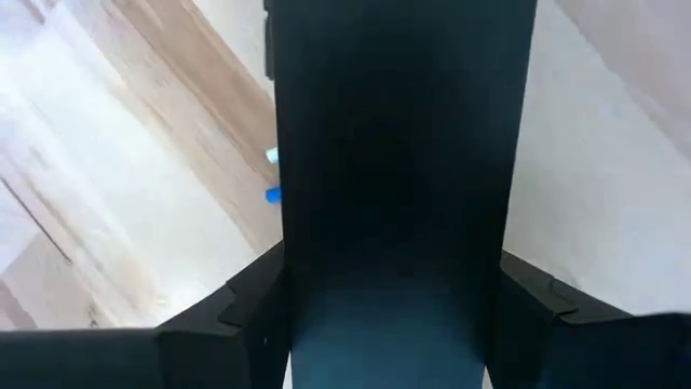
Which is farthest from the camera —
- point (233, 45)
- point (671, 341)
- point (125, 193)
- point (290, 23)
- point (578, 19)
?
point (125, 193)

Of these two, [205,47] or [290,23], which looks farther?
[205,47]

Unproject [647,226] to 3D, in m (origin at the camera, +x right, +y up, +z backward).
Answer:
(0.092, -0.009, -0.106)

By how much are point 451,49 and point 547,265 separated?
8.7 centimetres

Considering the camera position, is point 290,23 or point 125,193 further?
point 125,193

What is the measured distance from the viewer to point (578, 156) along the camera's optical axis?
4.22 inches

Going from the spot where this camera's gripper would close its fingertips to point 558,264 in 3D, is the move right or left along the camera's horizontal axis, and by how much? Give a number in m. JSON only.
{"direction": "right", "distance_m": 0.060}

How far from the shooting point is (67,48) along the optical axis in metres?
0.147

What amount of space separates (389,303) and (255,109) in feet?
0.289

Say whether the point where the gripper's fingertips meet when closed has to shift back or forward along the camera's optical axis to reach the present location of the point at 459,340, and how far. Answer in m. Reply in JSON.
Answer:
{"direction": "back", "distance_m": 0.029}

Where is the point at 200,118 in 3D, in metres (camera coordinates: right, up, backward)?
(-0.057, 0.030, -0.138)

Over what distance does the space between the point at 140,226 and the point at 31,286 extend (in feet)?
0.269

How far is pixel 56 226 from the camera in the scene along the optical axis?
0.167m

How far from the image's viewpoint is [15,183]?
0.169 meters

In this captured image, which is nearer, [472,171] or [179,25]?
[472,171]

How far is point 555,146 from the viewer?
108 mm

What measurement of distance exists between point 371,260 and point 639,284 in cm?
9.4

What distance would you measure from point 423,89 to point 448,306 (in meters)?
0.047

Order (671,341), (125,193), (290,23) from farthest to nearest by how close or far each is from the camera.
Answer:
(125,193), (290,23), (671,341)

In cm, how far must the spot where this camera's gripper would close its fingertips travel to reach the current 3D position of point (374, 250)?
3.5

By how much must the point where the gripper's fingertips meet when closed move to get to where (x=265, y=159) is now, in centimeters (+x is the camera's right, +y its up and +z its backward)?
(-4.1, 3.2, -2.5)

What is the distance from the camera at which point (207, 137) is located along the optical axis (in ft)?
0.454

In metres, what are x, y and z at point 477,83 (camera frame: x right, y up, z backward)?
(0.024, 0.020, -0.063)

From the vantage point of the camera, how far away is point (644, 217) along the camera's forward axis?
106mm

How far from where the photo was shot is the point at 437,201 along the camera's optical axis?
0.070 m

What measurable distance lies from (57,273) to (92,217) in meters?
0.041

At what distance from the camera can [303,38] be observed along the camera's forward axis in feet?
0.207
